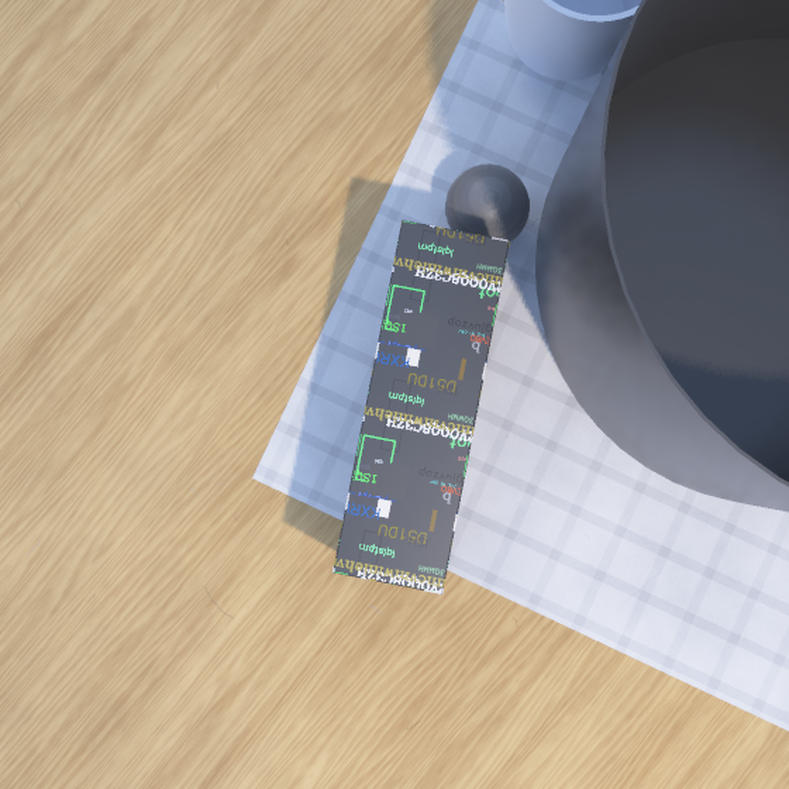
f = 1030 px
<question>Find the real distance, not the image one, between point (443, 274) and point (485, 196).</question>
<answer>60 millimetres</answer>
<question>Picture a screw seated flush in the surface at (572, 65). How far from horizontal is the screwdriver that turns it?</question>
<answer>5 degrees</answer>
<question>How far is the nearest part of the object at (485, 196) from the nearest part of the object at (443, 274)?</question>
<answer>6 millimetres</answer>
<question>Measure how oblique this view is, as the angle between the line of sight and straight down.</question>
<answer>3 degrees</answer>
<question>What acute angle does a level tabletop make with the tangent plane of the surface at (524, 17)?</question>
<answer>89 degrees</answer>
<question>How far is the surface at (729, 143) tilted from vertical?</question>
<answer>90 degrees</answer>
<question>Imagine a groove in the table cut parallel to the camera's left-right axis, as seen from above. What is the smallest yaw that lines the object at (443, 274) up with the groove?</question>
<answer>79 degrees</answer>
